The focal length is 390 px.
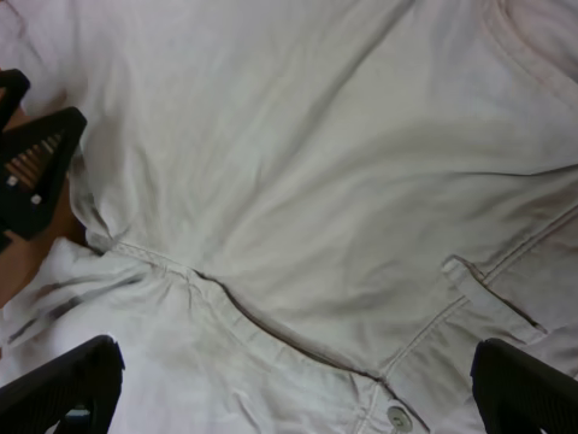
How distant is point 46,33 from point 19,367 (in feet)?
1.172

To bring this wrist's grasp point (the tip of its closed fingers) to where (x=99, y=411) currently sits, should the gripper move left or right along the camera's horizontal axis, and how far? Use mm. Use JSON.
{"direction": "left", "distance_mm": 43}

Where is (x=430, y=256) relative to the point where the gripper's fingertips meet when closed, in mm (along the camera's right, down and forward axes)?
(81, -12, 131)

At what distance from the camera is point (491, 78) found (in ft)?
0.652

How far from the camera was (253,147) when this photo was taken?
0.876ft

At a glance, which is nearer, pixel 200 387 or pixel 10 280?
pixel 200 387

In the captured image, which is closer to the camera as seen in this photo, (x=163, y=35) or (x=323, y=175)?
(x=323, y=175)

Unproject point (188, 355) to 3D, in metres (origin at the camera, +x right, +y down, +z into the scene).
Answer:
(-0.083, 0.114, 0.324)

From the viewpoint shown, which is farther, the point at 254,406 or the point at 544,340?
the point at 254,406

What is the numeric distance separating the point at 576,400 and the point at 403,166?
0.175 meters

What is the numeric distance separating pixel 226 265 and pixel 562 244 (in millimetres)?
211

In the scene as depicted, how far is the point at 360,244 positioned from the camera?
0.244 meters

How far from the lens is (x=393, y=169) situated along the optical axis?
0.228 m

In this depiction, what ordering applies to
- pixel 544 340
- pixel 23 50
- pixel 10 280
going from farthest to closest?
1. pixel 10 280
2. pixel 23 50
3. pixel 544 340

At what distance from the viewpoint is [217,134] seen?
0.279m

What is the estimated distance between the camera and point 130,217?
32.9 cm

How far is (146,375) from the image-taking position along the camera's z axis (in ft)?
1.153

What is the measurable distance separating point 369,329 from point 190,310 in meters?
0.145

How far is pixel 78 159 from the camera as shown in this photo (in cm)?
34.7

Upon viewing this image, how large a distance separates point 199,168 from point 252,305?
0.356 feet

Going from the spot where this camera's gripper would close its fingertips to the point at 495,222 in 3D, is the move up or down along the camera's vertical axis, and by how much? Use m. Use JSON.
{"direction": "up", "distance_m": 0.032}

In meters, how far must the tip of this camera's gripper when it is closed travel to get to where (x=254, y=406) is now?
0.237

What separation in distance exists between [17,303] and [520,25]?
50.9 centimetres

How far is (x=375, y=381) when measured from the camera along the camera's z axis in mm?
254

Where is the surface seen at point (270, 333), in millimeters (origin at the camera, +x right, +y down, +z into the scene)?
(-13, 85, 285)

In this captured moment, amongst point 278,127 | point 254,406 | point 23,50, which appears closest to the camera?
point 278,127

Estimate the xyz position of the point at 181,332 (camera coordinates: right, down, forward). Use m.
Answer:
(-0.089, 0.095, 0.324)
